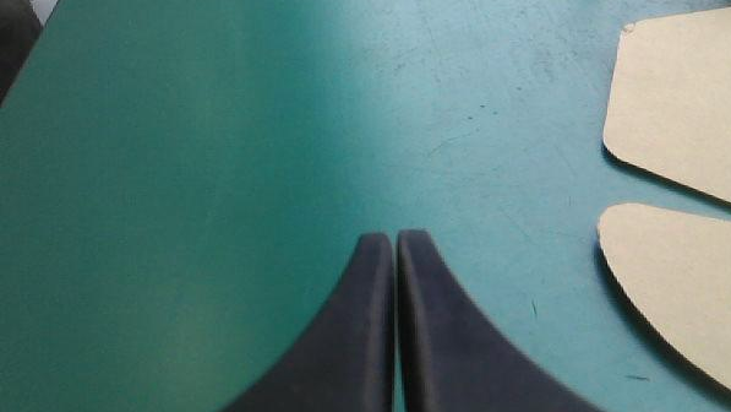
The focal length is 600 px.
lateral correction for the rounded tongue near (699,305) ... Right
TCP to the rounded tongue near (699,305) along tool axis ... 130 mm
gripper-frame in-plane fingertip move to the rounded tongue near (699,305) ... 144 mm to the right and 109 mm down
